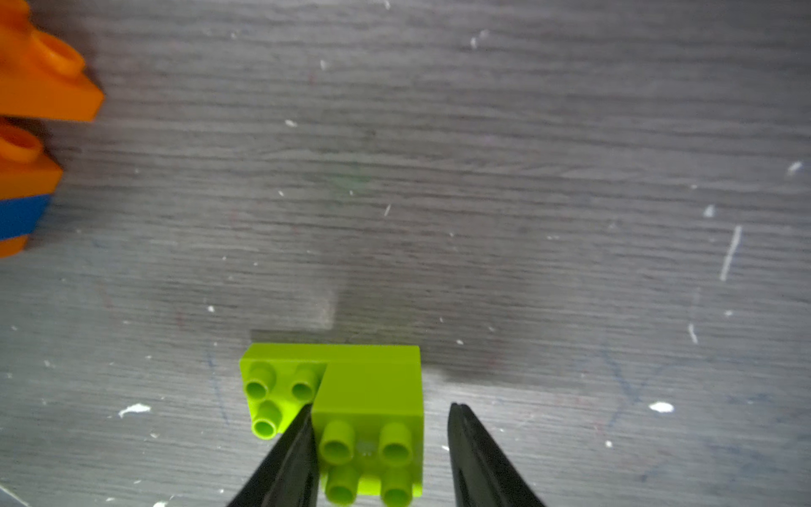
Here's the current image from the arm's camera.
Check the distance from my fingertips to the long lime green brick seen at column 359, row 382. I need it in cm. ~2.1 centimetres
